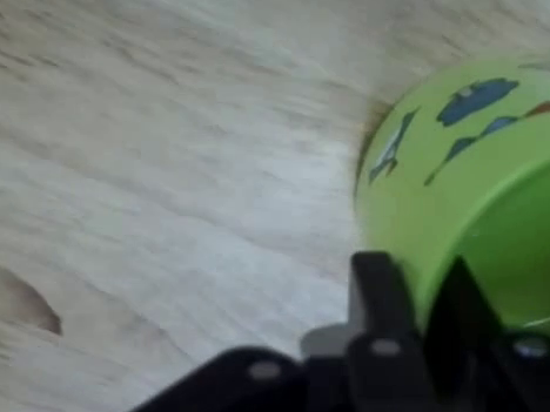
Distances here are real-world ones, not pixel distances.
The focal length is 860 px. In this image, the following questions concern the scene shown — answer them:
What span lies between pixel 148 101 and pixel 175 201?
3.0cm

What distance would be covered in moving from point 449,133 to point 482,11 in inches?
2.47

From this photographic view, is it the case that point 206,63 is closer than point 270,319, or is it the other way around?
point 206,63

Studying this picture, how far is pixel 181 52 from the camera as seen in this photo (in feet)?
0.760

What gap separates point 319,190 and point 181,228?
0.041 m

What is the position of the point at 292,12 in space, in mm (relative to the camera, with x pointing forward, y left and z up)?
(228, -4, 51)

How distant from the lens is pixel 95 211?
0.247m

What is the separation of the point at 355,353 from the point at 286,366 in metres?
0.012

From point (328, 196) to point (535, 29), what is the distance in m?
0.071

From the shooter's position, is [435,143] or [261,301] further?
[261,301]

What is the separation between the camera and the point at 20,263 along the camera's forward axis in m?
0.252

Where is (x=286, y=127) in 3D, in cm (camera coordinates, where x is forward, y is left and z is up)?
(23.8, -0.3, 2.2)

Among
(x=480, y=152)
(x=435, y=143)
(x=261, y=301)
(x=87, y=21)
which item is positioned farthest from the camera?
(x=261, y=301)

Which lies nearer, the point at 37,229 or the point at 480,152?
the point at 480,152

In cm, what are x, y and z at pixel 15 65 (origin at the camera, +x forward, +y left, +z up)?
(23.3, 7.0, 3.8)

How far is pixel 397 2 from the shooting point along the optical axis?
22.7 cm

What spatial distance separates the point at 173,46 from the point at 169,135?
2.5 cm

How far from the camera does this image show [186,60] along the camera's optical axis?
0.232m

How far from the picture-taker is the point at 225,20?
22.9 centimetres

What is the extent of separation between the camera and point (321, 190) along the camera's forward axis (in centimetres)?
24.4

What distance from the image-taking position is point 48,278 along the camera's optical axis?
10.00 inches

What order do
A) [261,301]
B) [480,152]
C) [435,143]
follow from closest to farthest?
[480,152] < [435,143] < [261,301]

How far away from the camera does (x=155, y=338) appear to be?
0.260 metres
